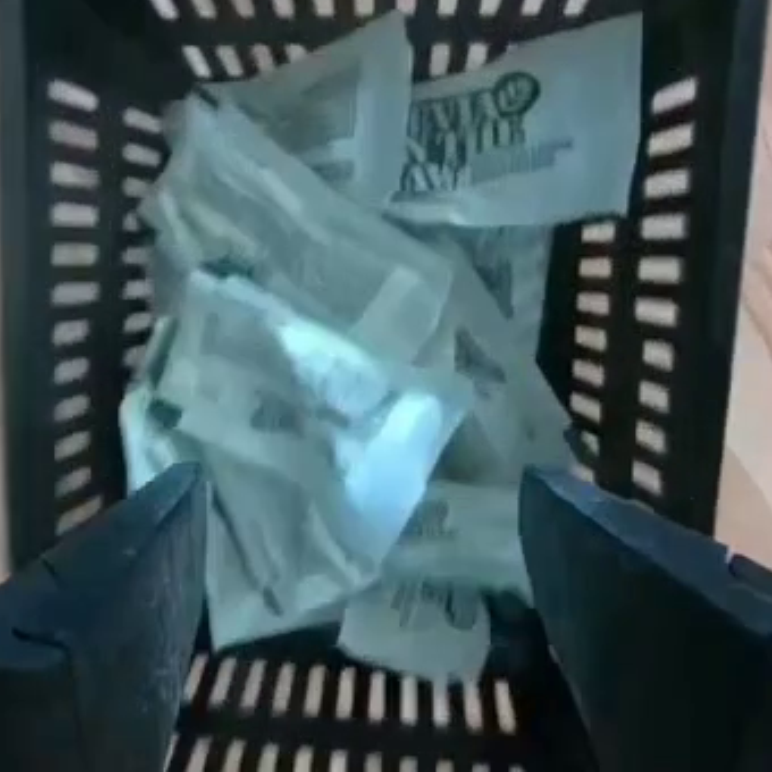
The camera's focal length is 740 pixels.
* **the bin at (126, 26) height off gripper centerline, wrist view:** 6.6 centimetres up
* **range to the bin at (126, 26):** 13.3 centimetres
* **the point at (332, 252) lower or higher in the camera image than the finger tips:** higher
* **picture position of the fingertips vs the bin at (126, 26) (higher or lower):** lower
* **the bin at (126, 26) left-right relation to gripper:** left
